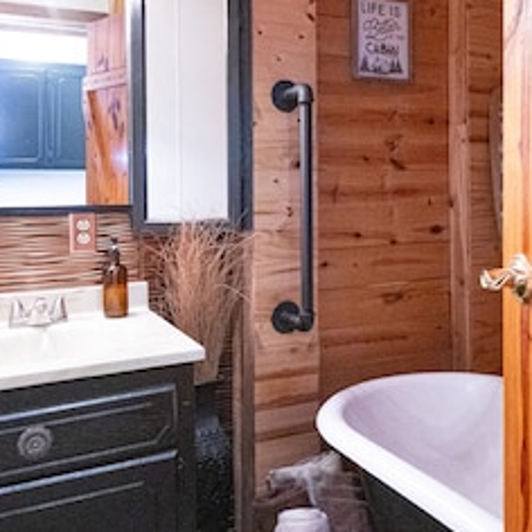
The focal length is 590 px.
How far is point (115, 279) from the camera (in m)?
1.664
